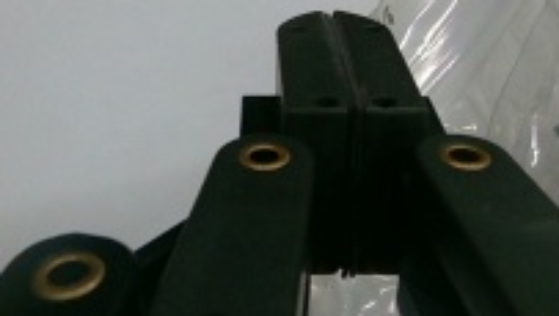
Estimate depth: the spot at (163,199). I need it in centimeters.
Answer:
~21.5 centimeters
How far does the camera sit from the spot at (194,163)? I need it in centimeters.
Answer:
~22.5 centimeters
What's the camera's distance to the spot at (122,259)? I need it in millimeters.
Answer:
~64 millimeters
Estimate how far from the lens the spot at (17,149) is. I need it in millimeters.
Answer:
~217 millimeters
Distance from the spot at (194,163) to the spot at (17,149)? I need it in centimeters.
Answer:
~6.3 centimeters
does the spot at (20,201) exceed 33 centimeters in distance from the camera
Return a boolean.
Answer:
false
